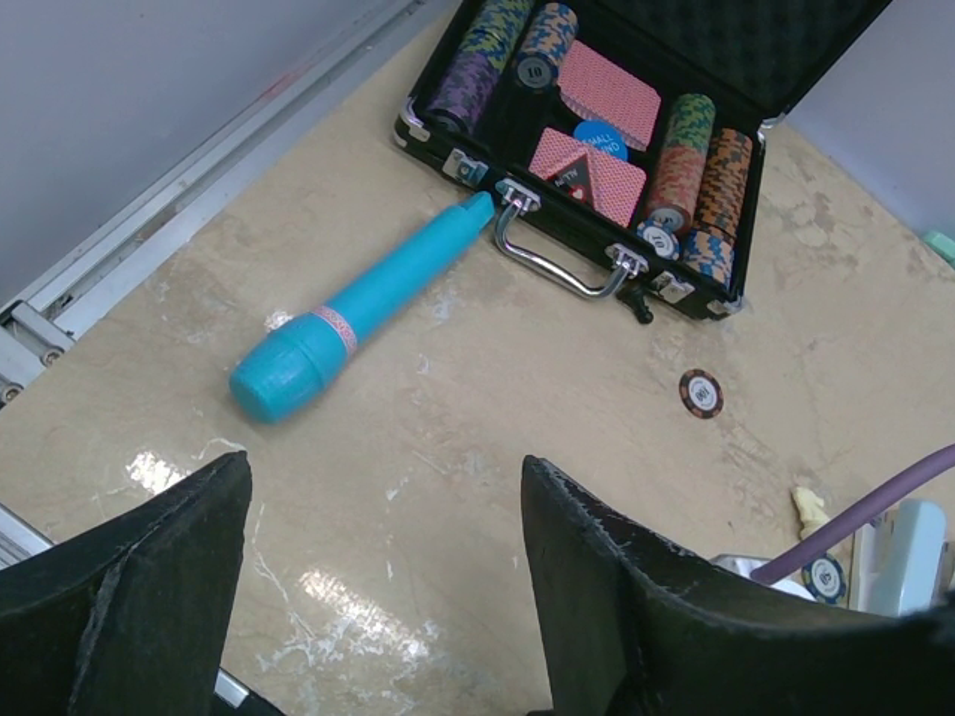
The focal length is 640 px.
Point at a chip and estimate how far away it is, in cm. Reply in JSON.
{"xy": [697, 387], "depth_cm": 49.4}
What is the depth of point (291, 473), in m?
0.372
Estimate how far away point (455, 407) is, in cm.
42.2
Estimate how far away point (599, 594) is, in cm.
8.7
